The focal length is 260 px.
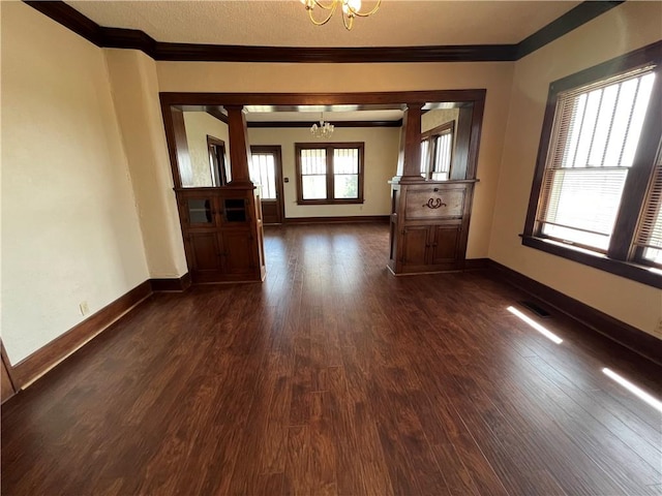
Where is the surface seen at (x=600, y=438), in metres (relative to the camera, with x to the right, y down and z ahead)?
(1.43, 1.01, 1.40)

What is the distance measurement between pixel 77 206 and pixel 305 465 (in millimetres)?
2733

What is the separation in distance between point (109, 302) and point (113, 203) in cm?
101

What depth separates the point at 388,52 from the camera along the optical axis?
10.1ft

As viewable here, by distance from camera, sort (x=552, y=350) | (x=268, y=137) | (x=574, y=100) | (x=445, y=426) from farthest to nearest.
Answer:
(x=268, y=137) > (x=574, y=100) > (x=552, y=350) > (x=445, y=426)

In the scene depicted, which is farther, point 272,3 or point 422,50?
point 422,50

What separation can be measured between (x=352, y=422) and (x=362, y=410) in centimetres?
10

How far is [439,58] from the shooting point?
3127 millimetres

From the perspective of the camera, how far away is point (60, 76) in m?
2.19

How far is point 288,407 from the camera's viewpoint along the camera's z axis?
163 cm

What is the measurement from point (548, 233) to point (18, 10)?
4936mm

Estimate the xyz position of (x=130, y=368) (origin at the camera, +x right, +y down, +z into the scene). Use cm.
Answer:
(-153, 92, 201)

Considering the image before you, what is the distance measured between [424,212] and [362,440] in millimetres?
2868

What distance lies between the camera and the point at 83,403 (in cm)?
170

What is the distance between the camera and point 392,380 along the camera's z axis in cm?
183

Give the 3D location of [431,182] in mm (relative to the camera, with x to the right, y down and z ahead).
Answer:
(1323, -862, 3467)

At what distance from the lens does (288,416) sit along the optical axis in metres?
1.57

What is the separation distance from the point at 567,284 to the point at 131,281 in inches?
180

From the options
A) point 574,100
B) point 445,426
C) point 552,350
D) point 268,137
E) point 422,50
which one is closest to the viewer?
point 445,426

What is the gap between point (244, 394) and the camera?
1.74m

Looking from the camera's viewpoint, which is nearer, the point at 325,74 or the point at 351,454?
the point at 351,454

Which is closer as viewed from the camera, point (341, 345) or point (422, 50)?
point (341, 345)

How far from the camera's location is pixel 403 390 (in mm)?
1746
